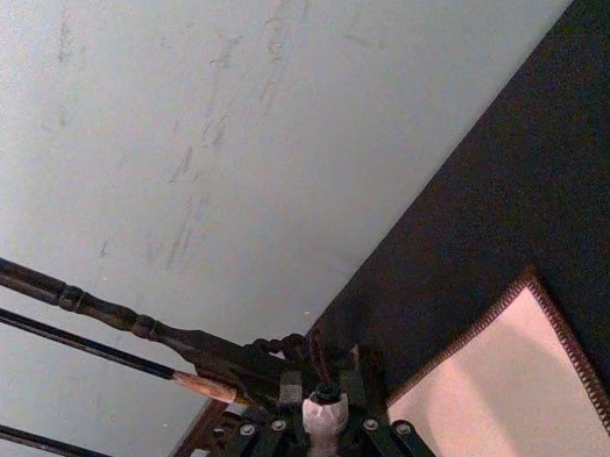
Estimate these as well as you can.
point (513, 28) distance from lens (m) = 0.309
lens-to-point (587, 302) distance (m) = 0.196
point (214, 316) distance to camera (m) = 0.481
measured distance point (269, 131) to point (510, 136) (m) = 0.171
